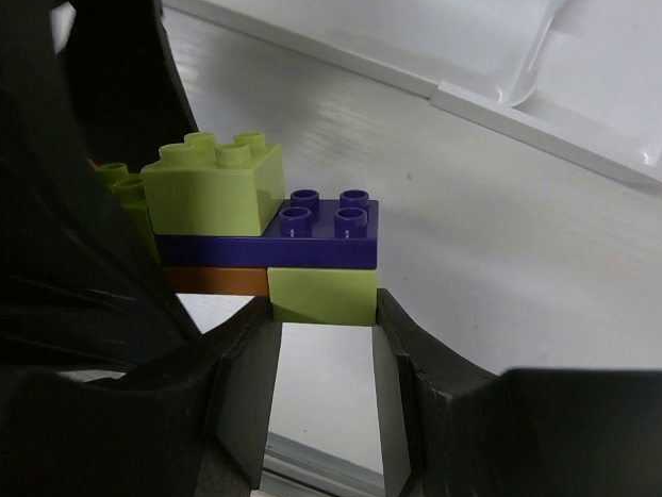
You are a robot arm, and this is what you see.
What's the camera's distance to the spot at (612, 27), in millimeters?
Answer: 216 mm.
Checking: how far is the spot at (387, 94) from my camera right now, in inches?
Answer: 9.4 in.
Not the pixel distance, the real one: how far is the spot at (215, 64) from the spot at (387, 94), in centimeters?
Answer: 10.4 cm.
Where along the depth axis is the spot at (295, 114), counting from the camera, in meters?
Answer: 0.248 m.
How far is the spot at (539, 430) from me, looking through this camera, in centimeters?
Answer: 3.1 cm.
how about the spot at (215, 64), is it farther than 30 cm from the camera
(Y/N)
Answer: N.
